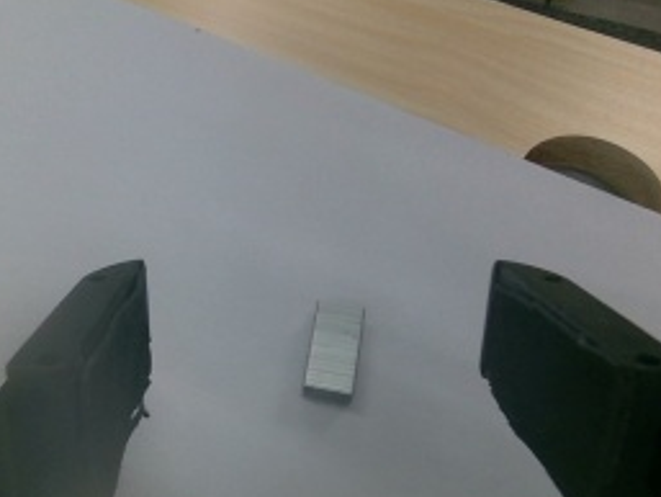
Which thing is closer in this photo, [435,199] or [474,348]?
[474,348]

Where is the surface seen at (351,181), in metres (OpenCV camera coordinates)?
(0.006, -0.021, 0.178)

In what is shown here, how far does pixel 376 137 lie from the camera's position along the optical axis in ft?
0.62

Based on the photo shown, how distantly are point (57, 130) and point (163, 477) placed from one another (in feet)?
0.40

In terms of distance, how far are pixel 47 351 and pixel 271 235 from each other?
0.331 feet

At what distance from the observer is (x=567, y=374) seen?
7.8 cm

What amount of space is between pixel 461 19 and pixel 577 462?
0.22 m

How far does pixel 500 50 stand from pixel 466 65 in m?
0.02

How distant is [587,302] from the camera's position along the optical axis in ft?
0.28

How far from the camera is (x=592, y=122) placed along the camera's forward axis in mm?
227

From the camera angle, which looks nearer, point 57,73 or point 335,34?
point 57,73

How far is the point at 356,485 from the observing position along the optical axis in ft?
0.43

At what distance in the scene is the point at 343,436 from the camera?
13.7 cm

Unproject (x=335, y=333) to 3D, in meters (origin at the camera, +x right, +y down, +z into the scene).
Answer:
(0.001, 0.022, 0.146)

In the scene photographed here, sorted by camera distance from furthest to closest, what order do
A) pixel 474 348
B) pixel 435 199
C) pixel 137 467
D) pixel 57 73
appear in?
1. pixel 57 73
2. pixel 435 199
3. pixel 474 348
4. pixel 137 467

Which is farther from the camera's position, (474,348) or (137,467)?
(474,348)

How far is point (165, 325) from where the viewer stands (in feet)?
0.49

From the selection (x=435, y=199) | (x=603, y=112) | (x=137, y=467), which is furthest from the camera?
(x=603, y=112)

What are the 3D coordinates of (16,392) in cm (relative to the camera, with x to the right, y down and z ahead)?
(-3.9, 1.8, 6.4)

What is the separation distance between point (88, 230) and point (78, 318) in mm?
96

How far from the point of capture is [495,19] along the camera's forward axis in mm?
257

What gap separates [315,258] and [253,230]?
0.81 inches

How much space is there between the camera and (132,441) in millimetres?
133
